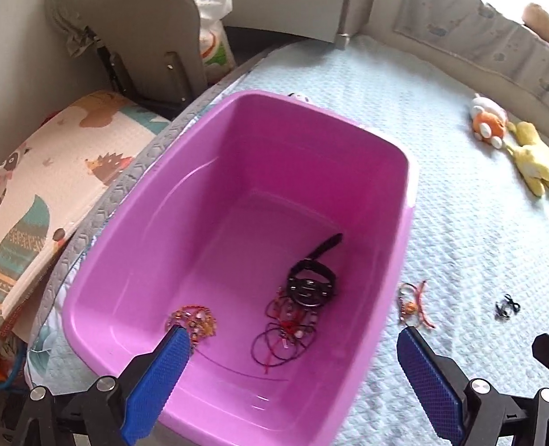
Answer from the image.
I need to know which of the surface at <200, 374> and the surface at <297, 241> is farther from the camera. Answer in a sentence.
Of the surface at <200, 374> and the surface at <297, 241>, the more distant from the viewpoint is the surface at <297, 241>.

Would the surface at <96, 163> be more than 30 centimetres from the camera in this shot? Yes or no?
yes

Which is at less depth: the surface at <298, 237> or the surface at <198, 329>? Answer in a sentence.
Between the surface at <298, 237> and the surface at <198, 329>, the one more in the foreground is the surface at <198, 329>.

